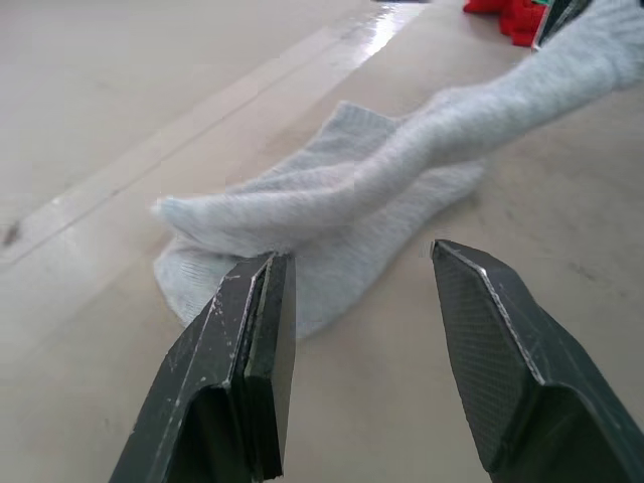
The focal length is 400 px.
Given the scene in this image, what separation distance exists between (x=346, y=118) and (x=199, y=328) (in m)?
0.200

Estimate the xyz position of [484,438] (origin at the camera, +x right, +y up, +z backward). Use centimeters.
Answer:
(2.8, -3.5, -6.8)

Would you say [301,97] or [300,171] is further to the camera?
[301,97]

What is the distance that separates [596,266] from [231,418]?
0.598 ft

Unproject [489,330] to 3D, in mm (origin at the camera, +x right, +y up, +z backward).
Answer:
(28, -15, -67)

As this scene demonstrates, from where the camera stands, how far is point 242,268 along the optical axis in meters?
0.077

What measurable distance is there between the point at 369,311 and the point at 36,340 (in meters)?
0.119

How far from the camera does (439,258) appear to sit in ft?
0.318

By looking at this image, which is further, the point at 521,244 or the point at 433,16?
the point at 433,16

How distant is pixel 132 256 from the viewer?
0.166m

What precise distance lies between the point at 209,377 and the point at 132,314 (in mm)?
106

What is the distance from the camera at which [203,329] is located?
2.52 inches

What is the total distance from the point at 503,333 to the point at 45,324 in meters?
0.155

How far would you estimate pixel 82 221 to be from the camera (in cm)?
18.1

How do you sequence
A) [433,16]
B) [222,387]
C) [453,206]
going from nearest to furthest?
[222,387]
[453,206]
[433,16]

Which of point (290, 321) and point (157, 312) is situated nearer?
point (290, 321)

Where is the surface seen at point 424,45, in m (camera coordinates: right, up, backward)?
(0.087, 0.168, -0.343)

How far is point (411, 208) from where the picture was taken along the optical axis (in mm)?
188

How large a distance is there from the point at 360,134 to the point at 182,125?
0.352 feet

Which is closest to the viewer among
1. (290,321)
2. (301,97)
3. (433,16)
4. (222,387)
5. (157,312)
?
(222,387)

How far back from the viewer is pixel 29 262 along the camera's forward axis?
164 millimetres

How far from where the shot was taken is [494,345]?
6.5cm

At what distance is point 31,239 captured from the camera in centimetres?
17.3
